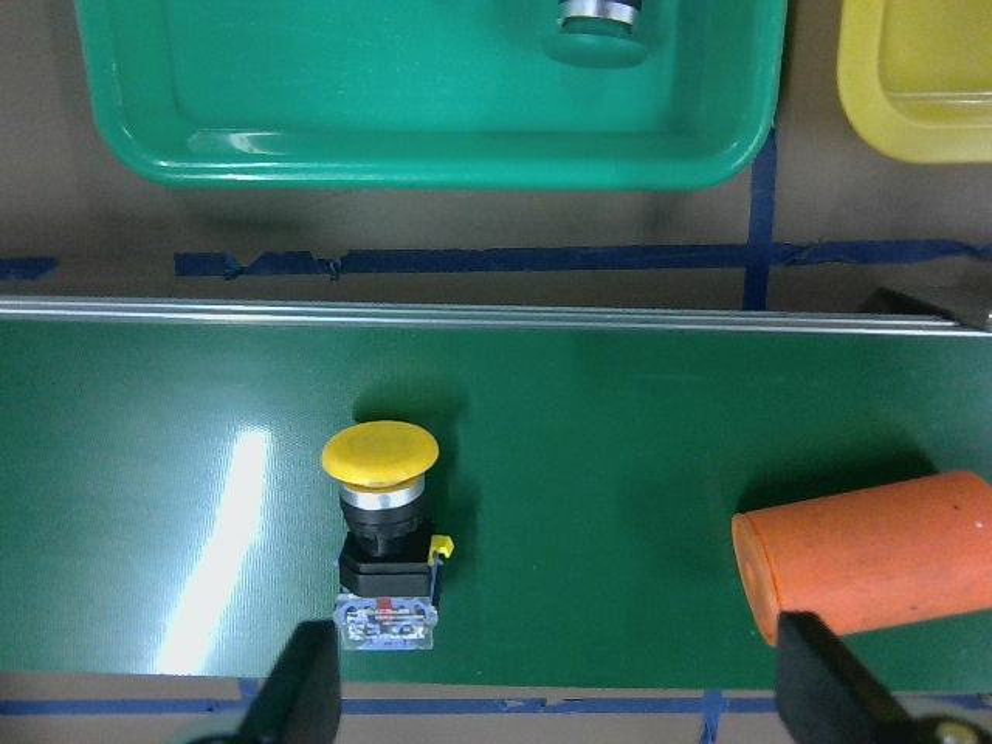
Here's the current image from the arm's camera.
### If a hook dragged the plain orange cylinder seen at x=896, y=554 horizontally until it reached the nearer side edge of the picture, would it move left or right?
Right

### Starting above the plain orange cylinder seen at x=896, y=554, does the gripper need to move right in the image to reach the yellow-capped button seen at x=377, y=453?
No

